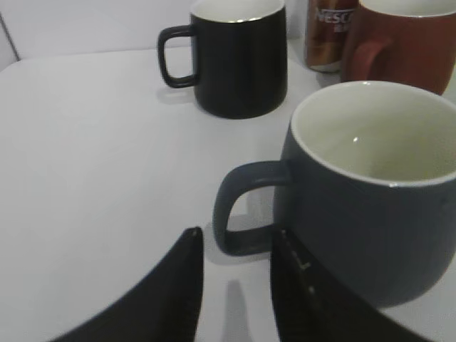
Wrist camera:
Is the bottle left or right of the gripper, and by how much? 9.5 centimeters to the right
How far do I shift left or right to line up with the black cup at (363, 177)? 4.9 centimeters to the right
How much should the hand move up or down, in its own frame, to line up with the black cup at (363, 177)? 1.9 centimeters up
The black cup at (363, 177) is how far from the camera? 13.2 centimeters
Determine the vertical component, in the gripper camera image, of the bottle's offset from the gripper's pointing line. 7.8 centimeters up
How far forward until the jaws are level with the bottle? 26.6 centimeters
